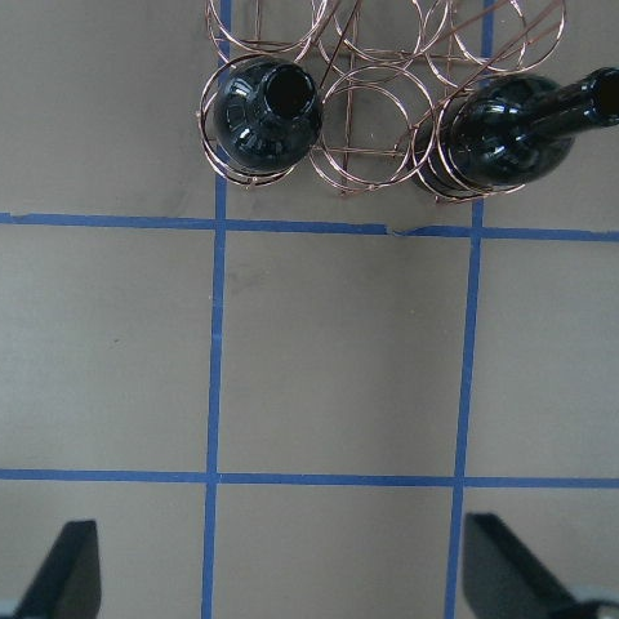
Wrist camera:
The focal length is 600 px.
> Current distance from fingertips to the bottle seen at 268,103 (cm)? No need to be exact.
20
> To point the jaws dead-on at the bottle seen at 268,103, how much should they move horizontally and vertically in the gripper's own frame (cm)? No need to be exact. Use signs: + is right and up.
[1, 15]
